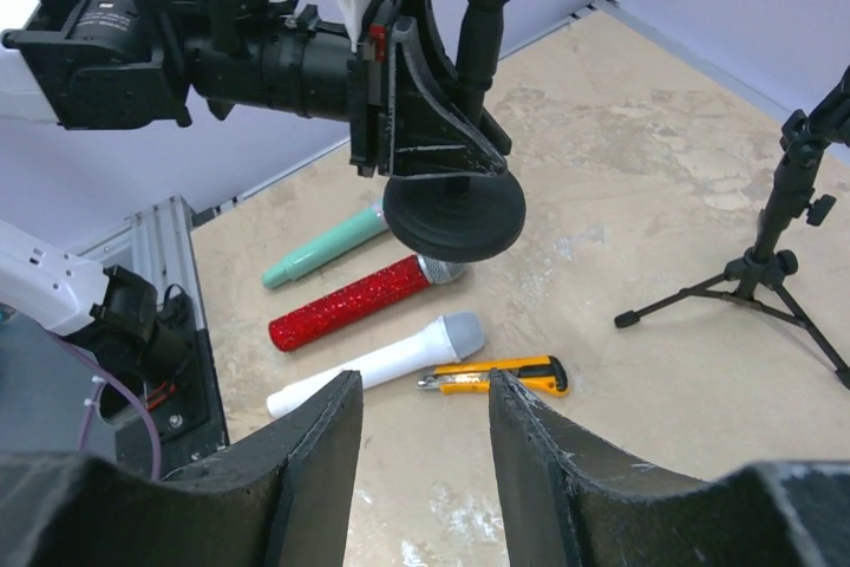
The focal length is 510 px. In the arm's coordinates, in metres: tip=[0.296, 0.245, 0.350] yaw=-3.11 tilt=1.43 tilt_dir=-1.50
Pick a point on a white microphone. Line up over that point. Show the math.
White microphone: at (450, 339)
Where the gripper would land: (536, 552)
Gap right in the image ≈ -0.056 m
Gap up in the image ≈ 0.179 m
Image right, in the arm's axes = (cos(yaw), sin(yaw)) = (cos(-3.11), sin(-3.11)) = (-1.000, -0.032)
Image up, in the arm's axes = (-sin(yaw), cos(yaw)) = (0.032, -1.000)
Move = gap right × image right + gap up × image up = -0.056 × (-1.000, -0.032) + 0.179 × (0.032, -1.000) = (0.062, -0.177) m
Target = tip + move = (0.296, 0.245) + (0.062, -0.177) = (0.358, 0.068) m
Distance to move = √(0.062² + (-0.177)²) = 0.188 m
Lined up before moving (within 0.02 m)? 0.188 ≥ 0.02, so no
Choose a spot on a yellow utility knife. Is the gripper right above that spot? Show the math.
Yellow utility knife: at (456, 378)
Where the gripper would land: (536, 552)
Gap right in the image ≈ -0.058 m
Gap up in the image ≈ 0.153 m
Image right, in the arm's axes = (cos(yaw), sin(yaw)) = (cos(-3.11), sin(-3.11)) = (-1.000, -0.032)
Image up, in the arm's axes = (-sin(yaw), cos(yaw)) = (0.032, -1.000)
Move = gap right × image right + gap up × image up = -0.058 × (-1.000, -0.032) + 0.153 × (0.032, -1.000) = (0.063, -0.151) m
Target = tip + move = (0.296, 0.245) + (0.063, -0.151) = (0.359, 0.094) m
Distance to move = √(0.063² + (-0.151)²) = 0.164 m
Lined up (within 0.02 m)? 0.164 ≥ 0.02, so no
